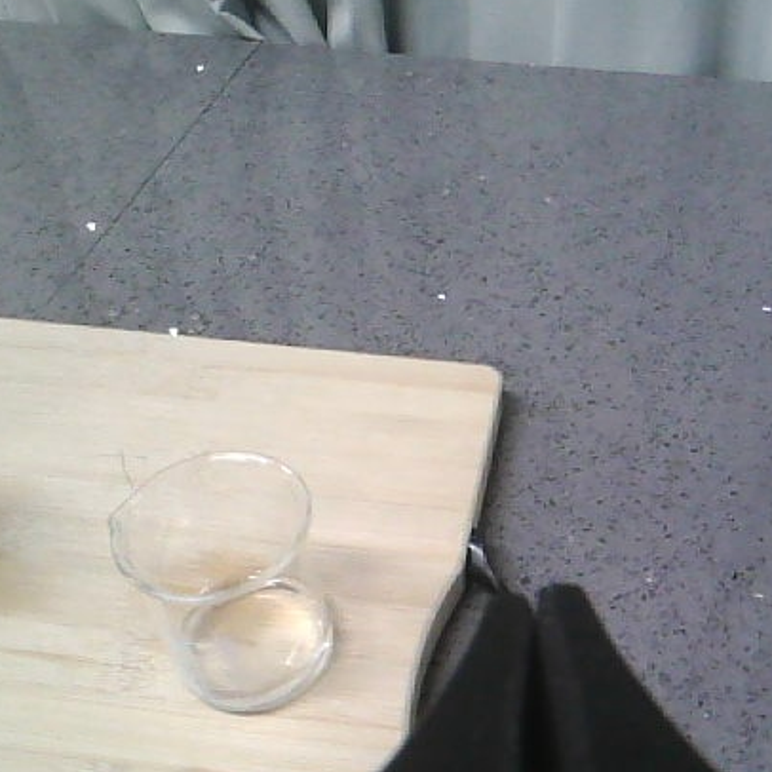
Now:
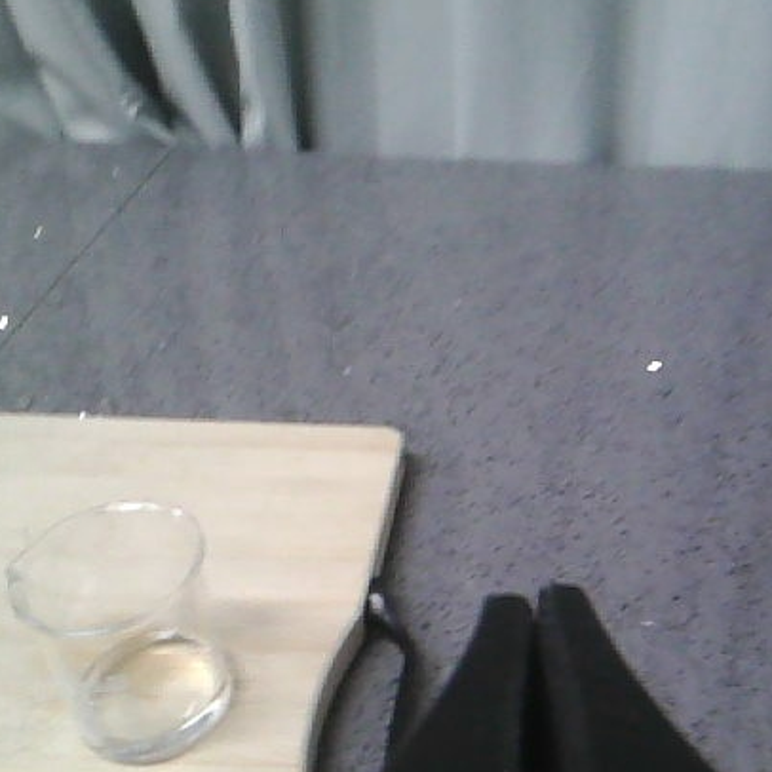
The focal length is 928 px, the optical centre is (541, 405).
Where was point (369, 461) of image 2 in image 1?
[467, 401]
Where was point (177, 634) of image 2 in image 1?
[279, 582]
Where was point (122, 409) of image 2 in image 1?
[213, 327]
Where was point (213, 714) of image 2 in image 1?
[316, 665]
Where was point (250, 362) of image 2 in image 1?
[341, 283]
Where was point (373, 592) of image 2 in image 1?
[473, 543]
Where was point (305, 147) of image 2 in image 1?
[394, 48]
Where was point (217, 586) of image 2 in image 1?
[315, 528]
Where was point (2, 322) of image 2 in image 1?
[90, 226]
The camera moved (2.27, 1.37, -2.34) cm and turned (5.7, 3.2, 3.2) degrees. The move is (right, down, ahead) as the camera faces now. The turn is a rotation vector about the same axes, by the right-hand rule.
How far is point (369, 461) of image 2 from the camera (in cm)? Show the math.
Match in image 1: (467, 401)
Lens distortion: small
Without the rotation = (467, 401) rotated by (-5.7, -3.2, -3.2) degrees = (417, 499)
Parallax in x = 417 - 369 = 48 px
Pixels from centre = 417 - 541 = -124 px
Depth = (focal length * move right - pixels from centre * move ahead) / parallax = (928 * 2.27 - (-124) * (-2.34)) / 48 = (2106.56 - 290.16) / 48 = 1816.4 / 48 = 37.8 cm
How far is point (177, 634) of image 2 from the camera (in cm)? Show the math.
Match in image 1: (279, 582)
Lens distortion: small
Without the rotation = (279, 582) rotated by (-5.7, -3.2, -3.2) degrees = (228, 701)
Parallax in y = 701 - 634 = 67 px
Pixels from centre = 701 - 405 = 296 px
Depth = (focal length * move down - pixels from centre * move ahead) / parallax = (928 * 1.37 - 296 * (-2.34)) / 67 = (1271.36 - (-692.64)) / 67 = 1964 / 67 = 29.3 cm
